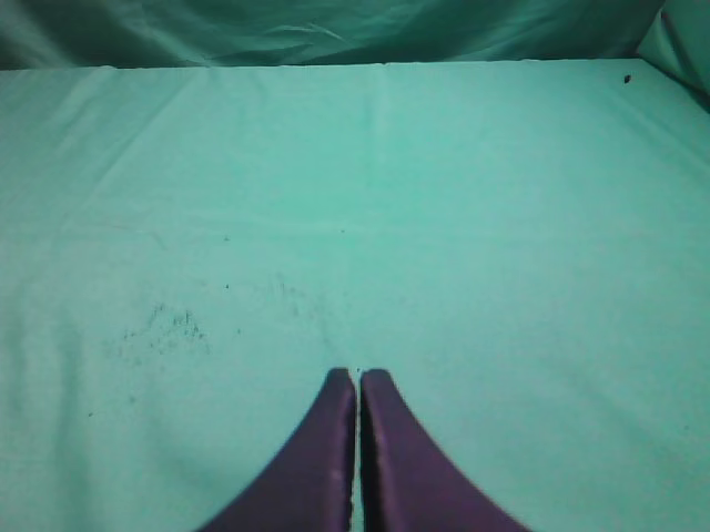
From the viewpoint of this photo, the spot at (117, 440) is 10.4 in away.
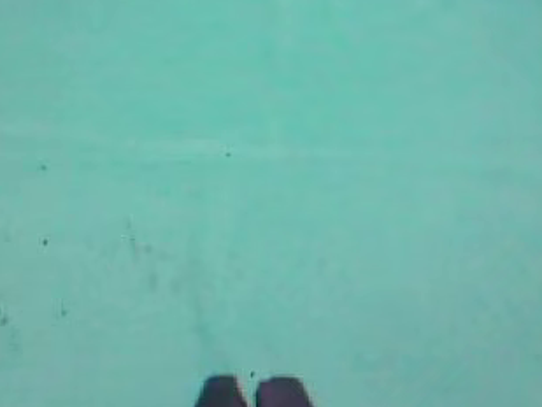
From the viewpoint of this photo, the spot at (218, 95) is 17.0 in away.
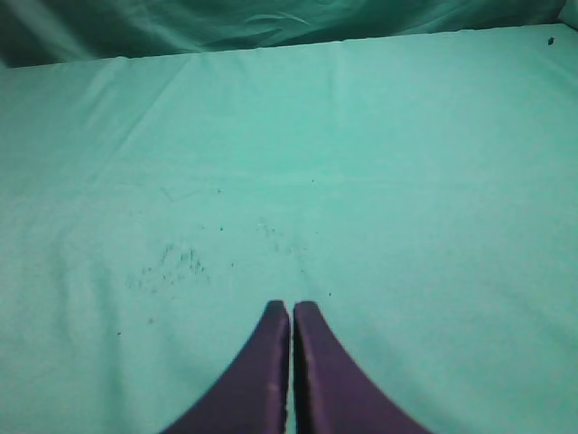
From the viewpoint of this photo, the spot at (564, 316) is 10.0 in away.
